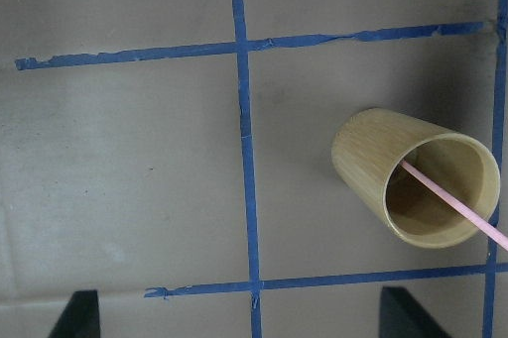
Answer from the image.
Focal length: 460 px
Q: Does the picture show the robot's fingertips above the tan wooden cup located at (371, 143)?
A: No.
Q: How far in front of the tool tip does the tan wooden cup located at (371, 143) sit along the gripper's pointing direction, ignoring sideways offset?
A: 198 millimeters.
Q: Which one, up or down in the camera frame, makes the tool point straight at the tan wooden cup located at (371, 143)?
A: Up.
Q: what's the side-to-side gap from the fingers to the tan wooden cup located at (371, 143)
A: 118 millimeters to the right.
